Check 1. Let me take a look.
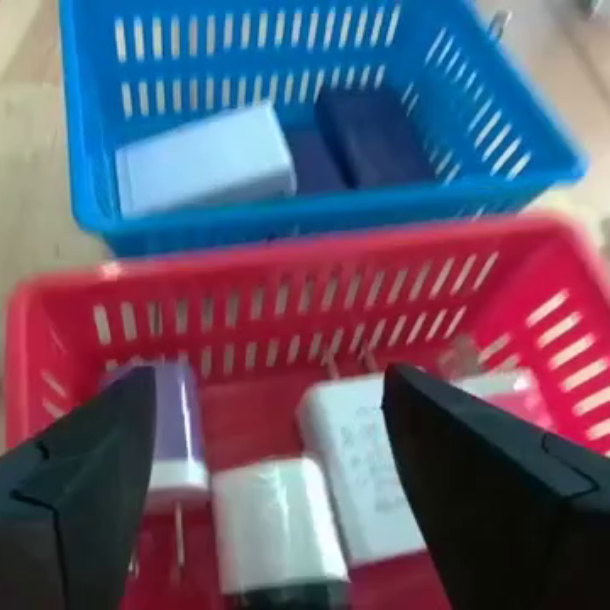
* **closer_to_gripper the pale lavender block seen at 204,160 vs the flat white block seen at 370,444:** the flat white block
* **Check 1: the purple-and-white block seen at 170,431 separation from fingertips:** 1.8 inches
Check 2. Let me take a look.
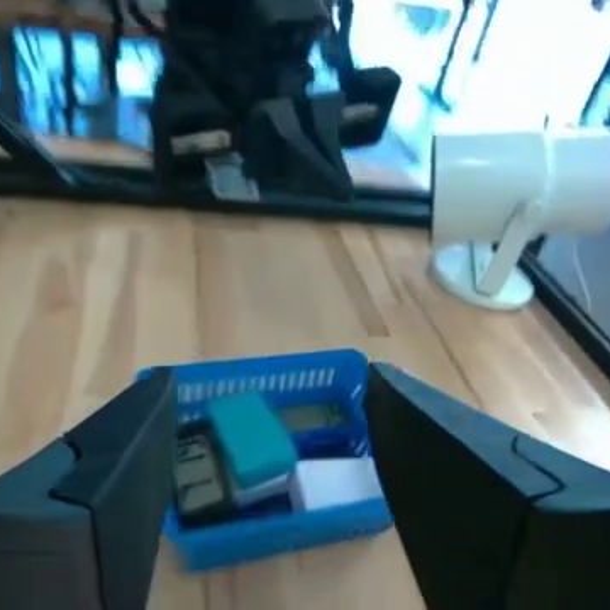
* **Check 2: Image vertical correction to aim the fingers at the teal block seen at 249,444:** down
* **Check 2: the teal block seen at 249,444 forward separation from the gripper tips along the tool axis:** 6.6 inches
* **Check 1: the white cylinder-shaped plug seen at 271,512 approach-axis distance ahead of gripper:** 0.5 inches
